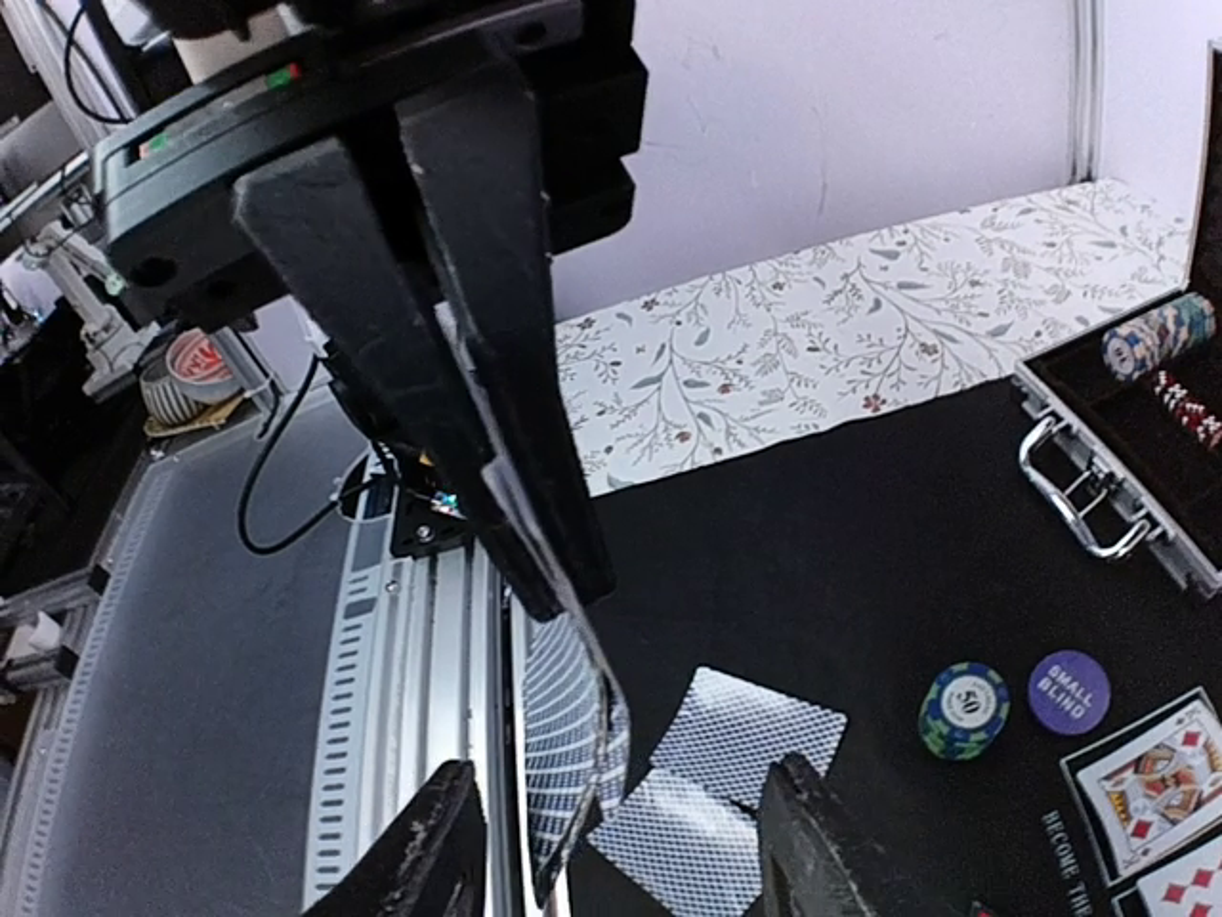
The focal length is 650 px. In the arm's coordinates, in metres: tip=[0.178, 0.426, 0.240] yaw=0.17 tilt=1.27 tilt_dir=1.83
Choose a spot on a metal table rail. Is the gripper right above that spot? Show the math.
Metal table rail: pixel (411, 650)
Going straight down, the gripper lands at: (755, 913)
Error right in the picture: about -0.206 m
Error up in the picture: about 0.176 m
Picture right, in the arm's axes = (cos(yaw), sin(yaw)) = (cos(0.17), sin(0.17)) = (0.986, 0.169)
Picture up, in the arm's axes = (-sin(yaw), cos(yaw)) = (-0.169, 0.986)
Move = error right * picture right + error up * picture up = -0.206 * (0.986, 0.169) + 0.176 * (-0.169, 0.986) = (-0.233, 0.139) m
Target = tip + move = (0.178, 0.426) + (-0.233, 0.139) = (-0.055, 0.565) m
Length of the move = sqrt((-0.233)^2 + 0.139^2) = 0.271 m
Lined up (within 0.02 m)? 0.271 >= 0.02, so no
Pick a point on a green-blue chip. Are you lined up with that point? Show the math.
Green-blue chip: pixel (963, 709)
Going straight down, the gripper lands at: (755, 913)
Error right in the picture: about 0.109 m
Error up in the picture: about 0.071 m
Picture right, in the arm's axes = (cos(yaw), sin(yaw)) = (cos(0.17), sin(0.17)) = (0.986, 0.169)
Picture up, in the arm's axes = (-sin(yaw), cos(yaw)) = (-0.169, 0.986)
Move = error right * picture right + error up * picture up = 0.109 * (0.986, 0.169) + 0.071 * (-0.169, 0.986) = (0.095, 0.088) m
Target = tip + move = (0.178, 0.426) + (0.095, 0.088) = (0.273, 0.514) m
Length of the move = sqrt(0.095^2 + 0.088^2) = 0.129 m
Lined up (within 0.02 m)? 0.129 >= 0.02, so no
